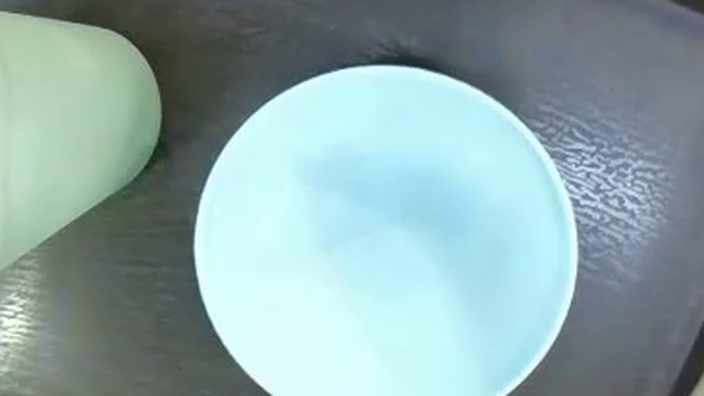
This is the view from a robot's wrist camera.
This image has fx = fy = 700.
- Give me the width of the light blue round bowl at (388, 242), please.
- 4.4in
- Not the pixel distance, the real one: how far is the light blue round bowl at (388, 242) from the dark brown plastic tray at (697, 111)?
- 5.0in
